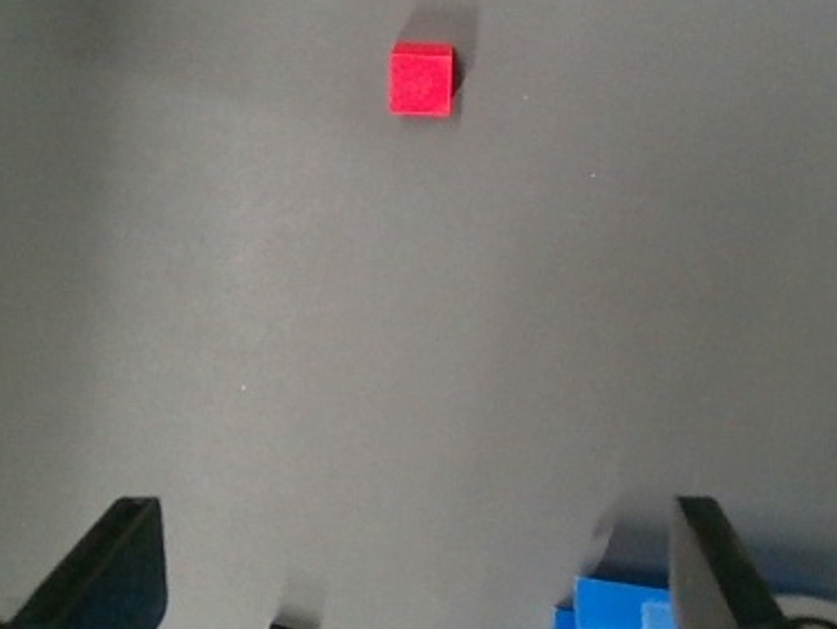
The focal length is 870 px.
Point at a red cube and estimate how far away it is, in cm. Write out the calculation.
Location: (424, 66)
Edge pixels: (419, 114), (423, 43)
Apparent size = sqrt((423 - 419)**2 + (114 - 43)**2) = 71 px
Real size ~ 4.3 cm
Depth = focal length * real size / apparent size = 870 * 4.3 / 71 = 52.7 cm
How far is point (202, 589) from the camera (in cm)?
70.7
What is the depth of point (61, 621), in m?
0.116
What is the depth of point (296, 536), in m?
0.683
